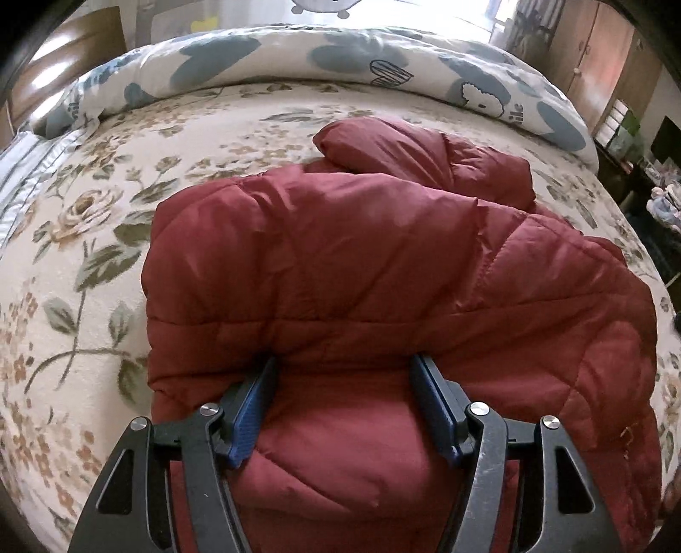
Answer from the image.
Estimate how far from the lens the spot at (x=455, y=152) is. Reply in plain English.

Roughly 0.222 m.

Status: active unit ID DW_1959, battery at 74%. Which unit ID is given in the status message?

The active unit ID is DW_1959.

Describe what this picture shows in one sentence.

Two dark gripper jaws press into a folded red padded jacket lying on a bed with a floral cover, with a rolled-up white and blue-grey patterned blanket behind it.

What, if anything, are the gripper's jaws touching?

The gripper's jaws are pressing into a red padded jacket.

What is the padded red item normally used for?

Keeping the wearer warm

